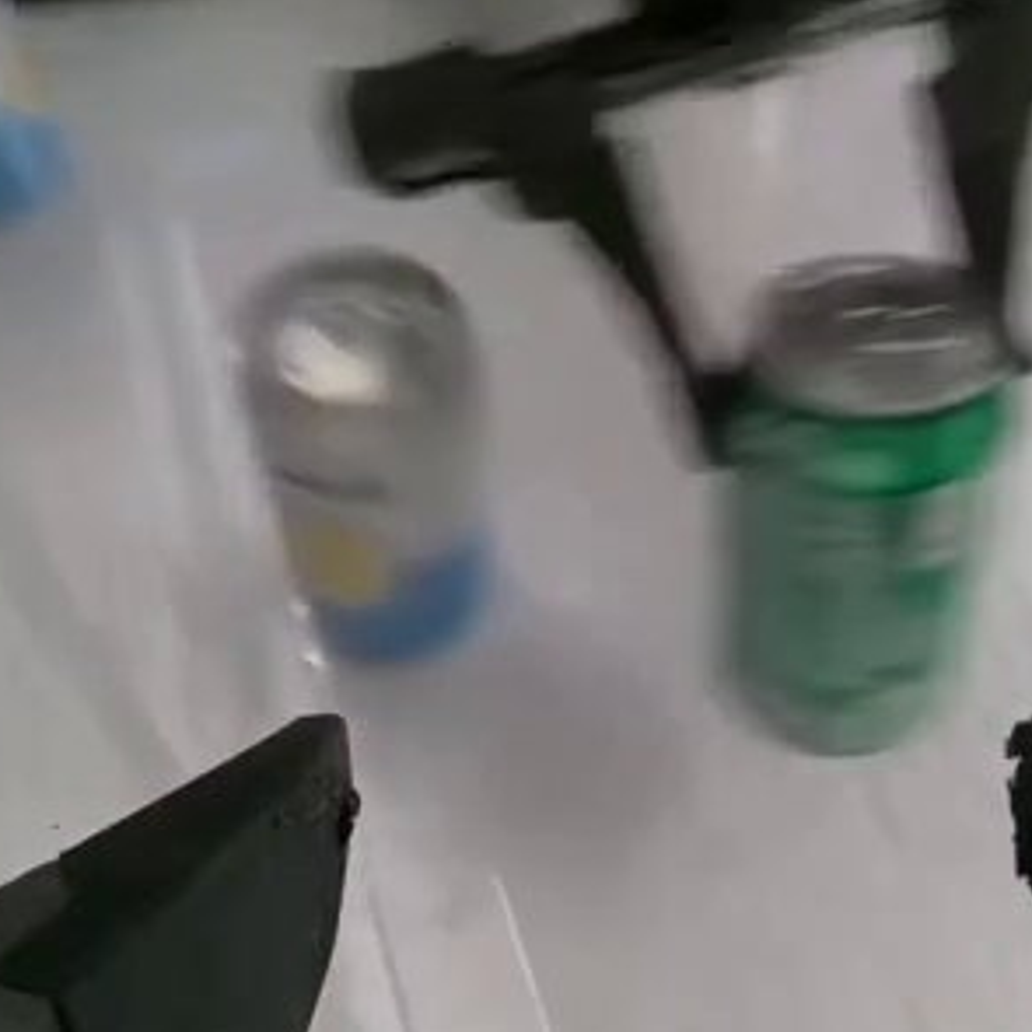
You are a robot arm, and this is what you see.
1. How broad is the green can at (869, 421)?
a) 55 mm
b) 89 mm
a)
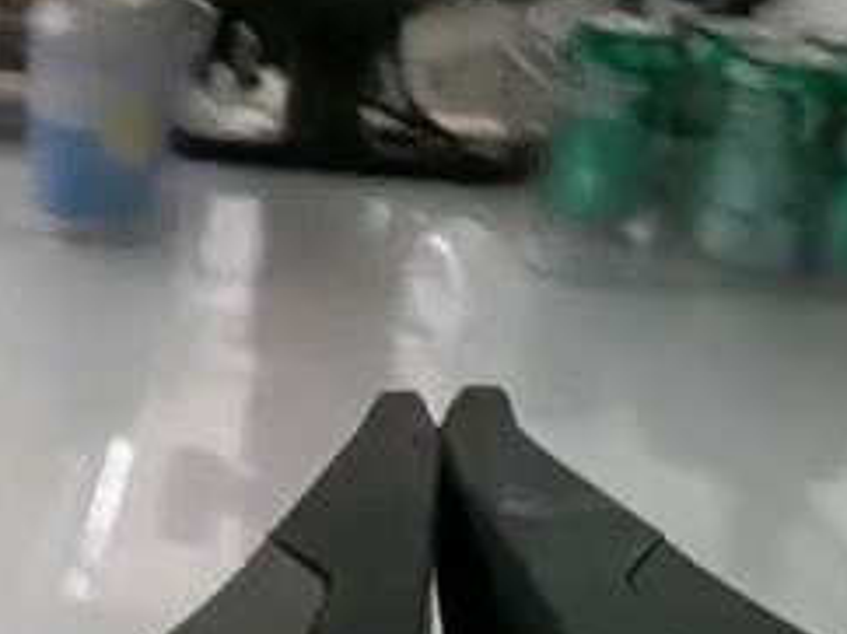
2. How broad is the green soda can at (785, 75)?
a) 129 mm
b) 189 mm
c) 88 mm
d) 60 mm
d)
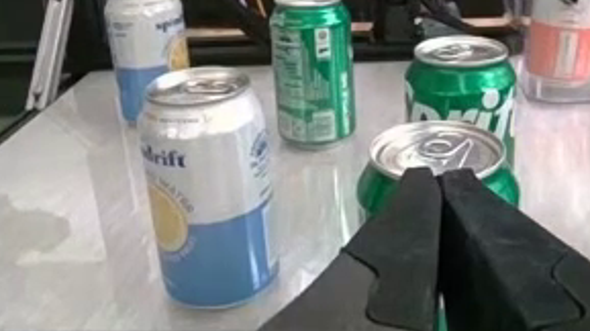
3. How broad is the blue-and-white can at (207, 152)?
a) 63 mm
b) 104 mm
a)
